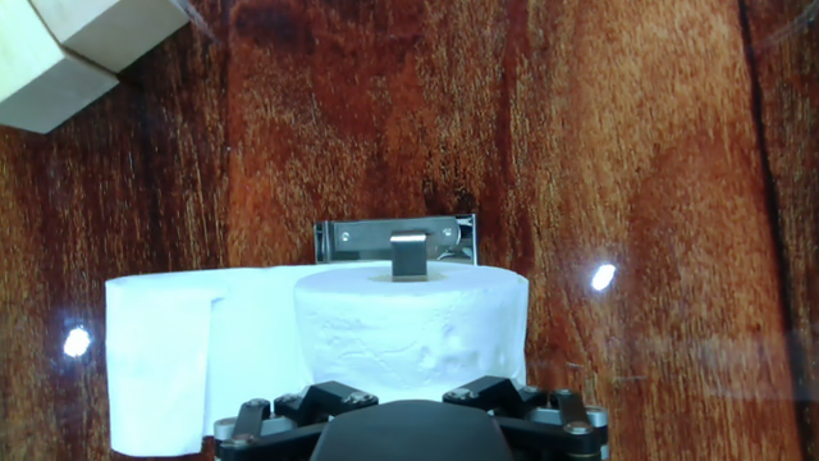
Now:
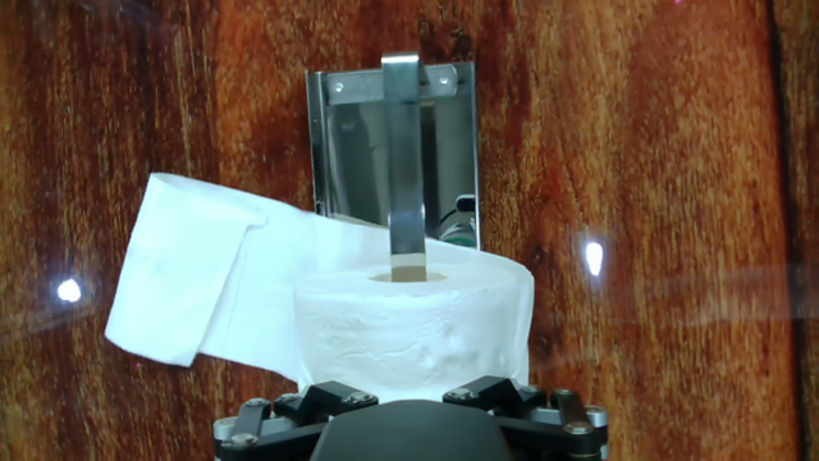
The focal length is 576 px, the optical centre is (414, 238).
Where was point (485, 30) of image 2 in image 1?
[487, 187]
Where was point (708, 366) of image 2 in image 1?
out of view
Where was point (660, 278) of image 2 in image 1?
[668, 423]
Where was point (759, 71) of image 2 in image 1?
[756, 218]
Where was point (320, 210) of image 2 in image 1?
hidden
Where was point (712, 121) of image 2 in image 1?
[711, 268]
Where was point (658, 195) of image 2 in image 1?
[662, 341]
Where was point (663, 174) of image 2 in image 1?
[666, 321]
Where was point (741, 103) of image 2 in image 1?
[739, 250]
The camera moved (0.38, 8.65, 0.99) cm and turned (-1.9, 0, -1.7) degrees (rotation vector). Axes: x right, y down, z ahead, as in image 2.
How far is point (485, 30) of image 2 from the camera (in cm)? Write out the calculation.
Match in image 1: (487, 187)
Lens distortion: small
Corrected for the turn = (487, 187) rotated by (1.9, 0, 1.7) degrees = (489, 170)
Shift in y = 170 - 30 = 140 px
Pixels from centre = 170 - 238 = -68 px
Depth = (focal length · move down - pixels from centre · move ahead) / shift = (576 · 8.65 - (-68) · 0.99) / 140 = (4982.4 - (-67.32)) / 140 = 5049.72 / 140 = 36.1 cm
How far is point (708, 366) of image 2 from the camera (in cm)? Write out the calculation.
Match in image 1: out of view, so can't triangulate
Depth by eye ≈ 37.1 cm
